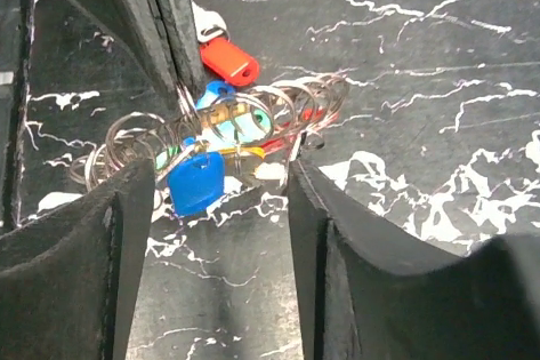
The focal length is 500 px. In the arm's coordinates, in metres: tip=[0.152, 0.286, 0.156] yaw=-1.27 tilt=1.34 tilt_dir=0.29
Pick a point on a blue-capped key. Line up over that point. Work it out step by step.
Blue-capped key: at (198, 177)
Going straight down, the gripper lands at: (218, 254)
Offset right in the image: about -0.007 m
Offset up in the image: about 0.005 m
Image right, in the arm's axes = (cos(yaw), sin(yaw)) = (cos(-1.27), sin(-1.27)) = (0.296, -0.955)
Image up, in the arm's axes = (-sin(yaw), cos(yaw)) = (0.955, 0.296)
Move = offset right * image right + offset up * image up = -0.007 * (0.296, -0.955) + 0.005 * (0.955, 0.296) = (0.003, 0.008) m
Goal = tip + move = (0.152, 0.286) + (0.003, 0.008) = (0.155, 0.294) m
Length of the move = sqrt(0.003^2 + 0.008^2) = 0.009 m
Lined up to begin with (within 0.02 m)? 0.009 < 0.02, so yes
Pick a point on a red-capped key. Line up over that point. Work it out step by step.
Red-capped key: at (227, 61)
Going straight down, the gripper lands at: (218, 254)
Offset right in the image: about 0.005 m
Offset up in the image: about 0.116 m
Image right, in the arm's axes = (cos(yaw), sin(yaw)) = (cos(-1.27), sin(-1.27)) = (0.296, -0.955)
Image up, in the arm's axes = (-sin(yaw), cos(yaw)) = (0.955, 0.296)
Move = offset right * image right + offset up * image up = 0.005 * (0.296, -0.955) + 0.116 * (0.955, 0.296) = (0.112, 0.030) m
Goal = tip + move = (0.152, 0.286) + (0.112, 0.030) = (0.264, 0.316) m
Length of the move = sqrt(0.112^2 + 0.030^2) = 0.116 m
Lined up to begin with (within 0.02 m)? 0.116 >= 0.02, so no
